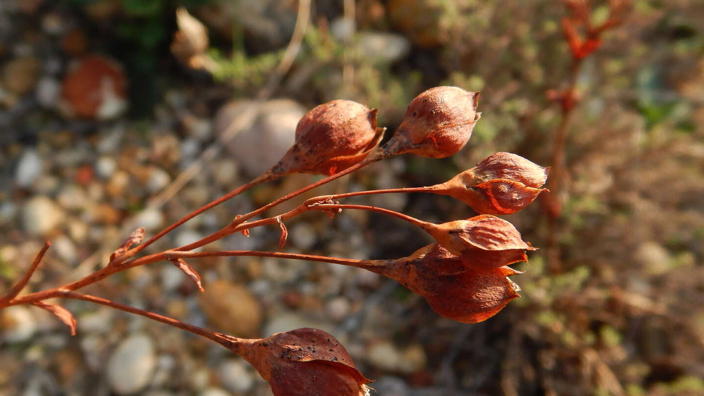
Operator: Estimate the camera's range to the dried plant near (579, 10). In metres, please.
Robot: 0.101
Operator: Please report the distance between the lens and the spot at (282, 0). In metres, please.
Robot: 0.161
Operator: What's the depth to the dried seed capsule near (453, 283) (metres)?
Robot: 0.069
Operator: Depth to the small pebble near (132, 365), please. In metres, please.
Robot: 0.132
